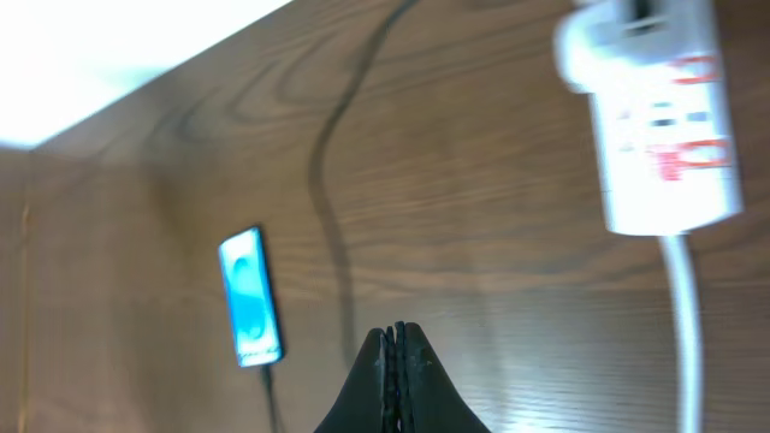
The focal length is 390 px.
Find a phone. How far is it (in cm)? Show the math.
Location: (242, 248)
Edge pixels: (239, 234), (261, 363)
Apparent span = sqrt((261 - 239)**2 + (363 - 234)**2) = 131 px
Actual span ~ 15.6 cm
Distance = focal length * actual span / apparent span = 390 * 15.6 / 131 = 46.4 cm
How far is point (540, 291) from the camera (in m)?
0.303
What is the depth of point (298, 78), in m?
0.447
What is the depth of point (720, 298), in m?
0.248
